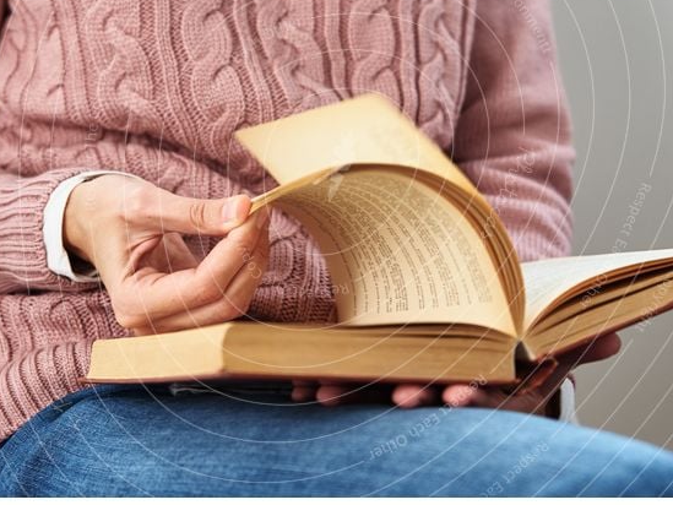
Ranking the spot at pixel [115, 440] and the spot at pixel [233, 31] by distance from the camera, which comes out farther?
My answer is the spot at pixel [233, 31].
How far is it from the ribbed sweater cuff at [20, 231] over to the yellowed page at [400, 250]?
My estimate is 0.241 m.
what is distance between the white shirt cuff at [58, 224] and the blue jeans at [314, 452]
About 0.217 m.
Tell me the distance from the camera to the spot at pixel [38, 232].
The camera is 0.922 m from the spot at pixel [38, 232].
